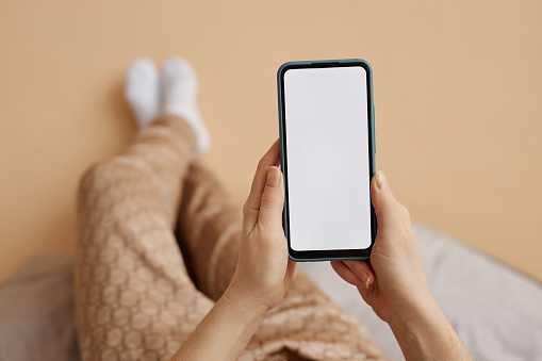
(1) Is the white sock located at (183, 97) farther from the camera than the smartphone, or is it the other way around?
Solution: The white sock.
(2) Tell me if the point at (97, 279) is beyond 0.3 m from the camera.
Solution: Yep.
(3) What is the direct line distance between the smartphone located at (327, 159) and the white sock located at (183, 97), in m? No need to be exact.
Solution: Around 0.6 m.
